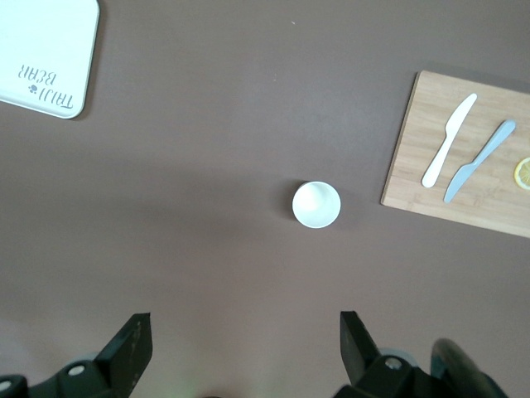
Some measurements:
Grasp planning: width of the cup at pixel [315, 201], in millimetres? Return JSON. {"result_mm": 87}
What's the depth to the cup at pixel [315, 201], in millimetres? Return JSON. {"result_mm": 571}
